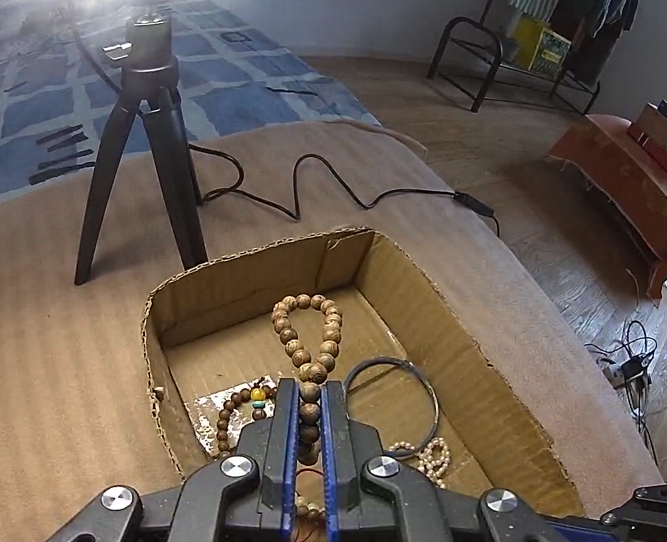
Find the black tripod. Give the pixel, then the depth in centimetres. Answer: (170,156), 19.1 cm
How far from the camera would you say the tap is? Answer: tap not found
What's the depth of the spot at pixel (609,253) in this frame? Answer: 111.6 cm
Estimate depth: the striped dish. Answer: striped dish not found
